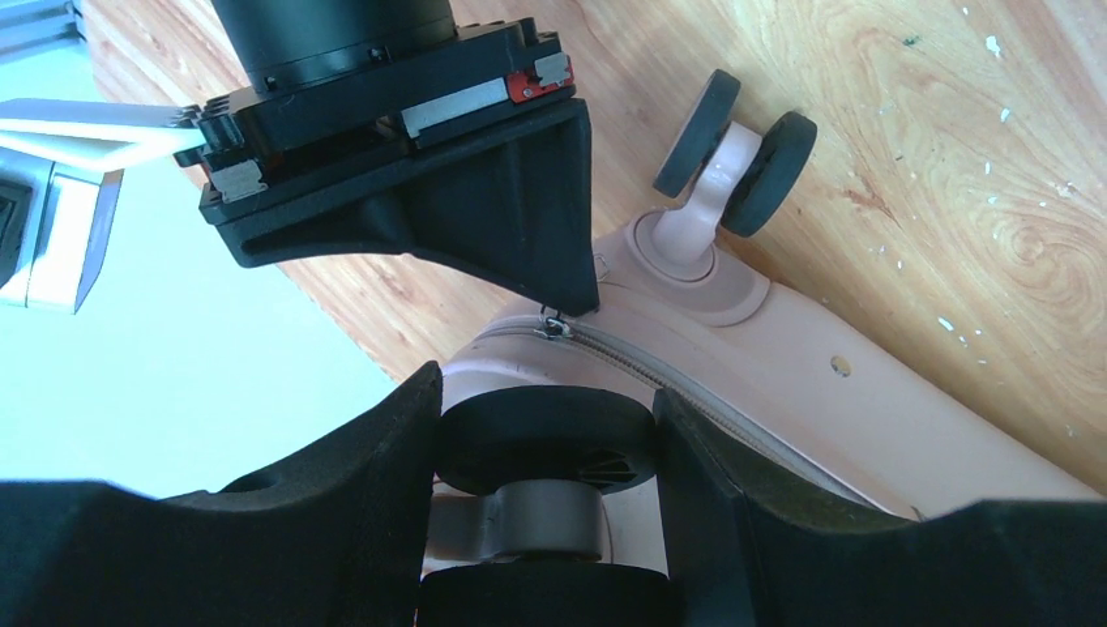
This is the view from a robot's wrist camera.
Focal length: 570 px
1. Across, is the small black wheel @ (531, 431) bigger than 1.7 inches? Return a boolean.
false
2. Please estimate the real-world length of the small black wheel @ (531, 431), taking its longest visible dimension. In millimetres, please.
Looks like 49 millimetres.
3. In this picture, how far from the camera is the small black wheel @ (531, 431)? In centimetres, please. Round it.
Roughly 12 centimetres from the viewpoint.
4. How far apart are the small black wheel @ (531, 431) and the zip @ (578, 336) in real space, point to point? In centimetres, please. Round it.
That's roughly 9 centimetres.
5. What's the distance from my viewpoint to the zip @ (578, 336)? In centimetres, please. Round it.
Estimated at 20 centimetres.
